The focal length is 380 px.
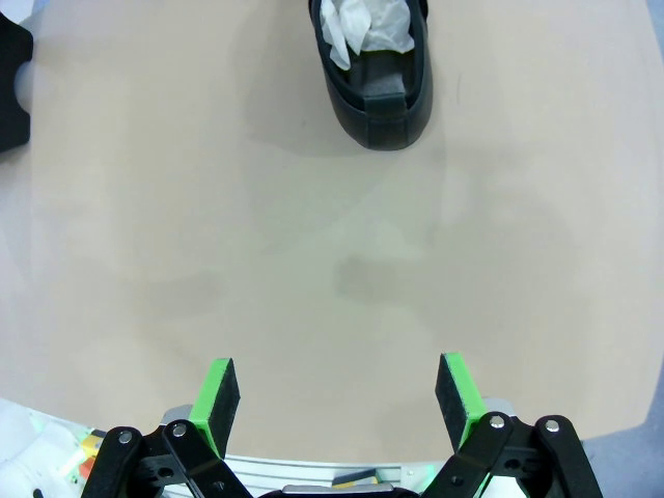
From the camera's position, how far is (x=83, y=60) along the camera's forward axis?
1.060 feet

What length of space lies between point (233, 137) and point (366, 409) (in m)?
0.28

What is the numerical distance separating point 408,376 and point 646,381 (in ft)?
0.93

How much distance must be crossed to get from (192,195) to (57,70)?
265 mm

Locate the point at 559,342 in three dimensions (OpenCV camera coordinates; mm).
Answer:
(215, 82, 306)

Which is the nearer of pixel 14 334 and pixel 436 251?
pixel 436 251

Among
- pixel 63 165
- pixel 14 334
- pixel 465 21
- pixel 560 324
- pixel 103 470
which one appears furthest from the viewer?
pixel 14 334

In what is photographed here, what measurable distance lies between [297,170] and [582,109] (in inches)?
10.38

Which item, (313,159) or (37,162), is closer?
(313,159)

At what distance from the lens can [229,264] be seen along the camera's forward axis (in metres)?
0.34

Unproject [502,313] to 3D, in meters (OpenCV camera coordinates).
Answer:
(0.151, 0.051, 0.310)

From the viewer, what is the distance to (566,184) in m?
0.28

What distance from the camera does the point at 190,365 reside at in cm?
36.4

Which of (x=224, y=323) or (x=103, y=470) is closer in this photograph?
(x=103, y=470)

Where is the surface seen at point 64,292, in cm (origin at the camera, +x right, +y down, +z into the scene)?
(-32.4, 4.3, 37.7)

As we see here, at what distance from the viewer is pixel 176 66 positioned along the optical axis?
31.1cm

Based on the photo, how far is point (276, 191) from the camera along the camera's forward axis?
0.32 metres

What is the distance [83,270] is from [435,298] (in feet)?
1.23

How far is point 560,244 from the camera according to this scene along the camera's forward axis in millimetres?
291

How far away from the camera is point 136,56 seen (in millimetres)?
314

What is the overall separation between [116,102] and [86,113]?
0.05 metres

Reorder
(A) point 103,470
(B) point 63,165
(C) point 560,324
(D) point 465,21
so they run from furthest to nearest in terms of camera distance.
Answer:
(B) point 63,165
(C) point 560,324
(D) point 465,21
(A) point 103,470

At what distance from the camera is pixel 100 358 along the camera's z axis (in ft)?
1.26
